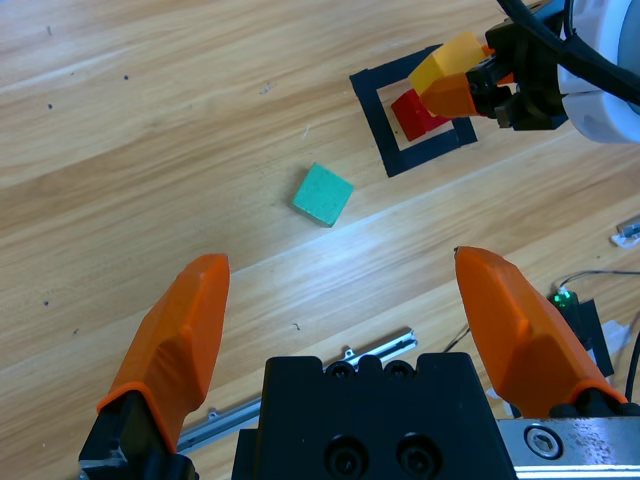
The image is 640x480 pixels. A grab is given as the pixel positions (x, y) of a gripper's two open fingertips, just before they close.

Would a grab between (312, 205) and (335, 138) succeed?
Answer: No

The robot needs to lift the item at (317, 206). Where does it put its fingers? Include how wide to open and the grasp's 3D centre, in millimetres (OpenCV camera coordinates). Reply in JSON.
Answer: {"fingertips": [[287, 180], [346, 215]], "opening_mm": 62, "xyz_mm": [-1, -41, 358]}

